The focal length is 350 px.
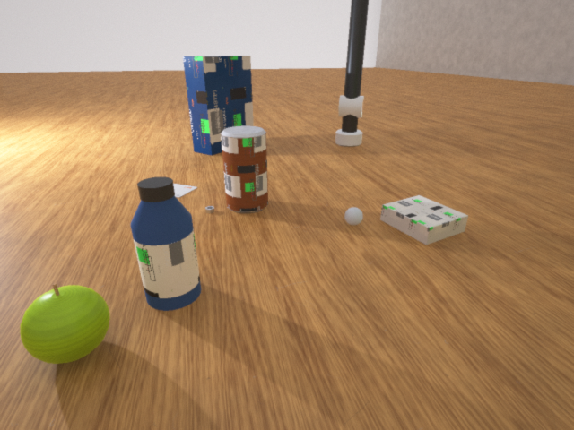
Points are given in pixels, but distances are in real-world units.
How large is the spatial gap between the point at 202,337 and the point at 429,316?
0.686 ft

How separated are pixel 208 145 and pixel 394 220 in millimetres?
507

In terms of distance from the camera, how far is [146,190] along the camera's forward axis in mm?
299

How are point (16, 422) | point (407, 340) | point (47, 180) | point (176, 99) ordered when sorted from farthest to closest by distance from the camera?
point (176, 99) > point (47, 180) > point (407, 340) > point (16, 422)

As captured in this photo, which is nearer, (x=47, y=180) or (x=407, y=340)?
(x=407, y=340)

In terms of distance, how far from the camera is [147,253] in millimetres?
312

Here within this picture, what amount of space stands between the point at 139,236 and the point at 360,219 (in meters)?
0.29

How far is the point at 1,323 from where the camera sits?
0.32 meters

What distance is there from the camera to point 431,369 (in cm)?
27.5

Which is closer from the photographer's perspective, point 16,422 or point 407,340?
point 16,422

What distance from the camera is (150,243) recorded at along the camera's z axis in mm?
307

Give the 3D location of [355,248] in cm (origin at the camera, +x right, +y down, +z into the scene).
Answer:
(8.7, 4.2, 44.3)

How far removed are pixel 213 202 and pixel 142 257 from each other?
0.875 ft

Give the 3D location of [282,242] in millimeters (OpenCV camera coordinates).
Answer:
(-6, 36, 458)

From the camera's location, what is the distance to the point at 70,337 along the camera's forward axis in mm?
259

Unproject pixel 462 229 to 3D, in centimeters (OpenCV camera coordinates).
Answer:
(23.9, 2.0, 47.8)

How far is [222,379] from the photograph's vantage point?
10.53 inches

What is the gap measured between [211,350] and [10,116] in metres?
1.52

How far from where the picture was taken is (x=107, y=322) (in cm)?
28.7

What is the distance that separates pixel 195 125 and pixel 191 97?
0.07m

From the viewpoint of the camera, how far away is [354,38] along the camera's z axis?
83.8cm

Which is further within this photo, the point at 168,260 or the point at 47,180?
the point at 47,180

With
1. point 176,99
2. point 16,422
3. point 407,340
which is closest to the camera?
point 16,422
